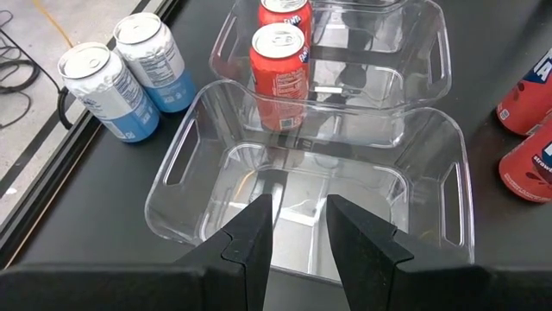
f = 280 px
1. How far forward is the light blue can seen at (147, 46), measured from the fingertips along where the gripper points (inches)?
around 9.5 inches
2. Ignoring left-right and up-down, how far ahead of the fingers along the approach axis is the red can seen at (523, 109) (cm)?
around 23.6 centimeters
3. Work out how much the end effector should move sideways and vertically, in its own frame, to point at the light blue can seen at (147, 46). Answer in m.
0.159 meters to the left, then 0.067 meters up
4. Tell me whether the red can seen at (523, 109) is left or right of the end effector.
right
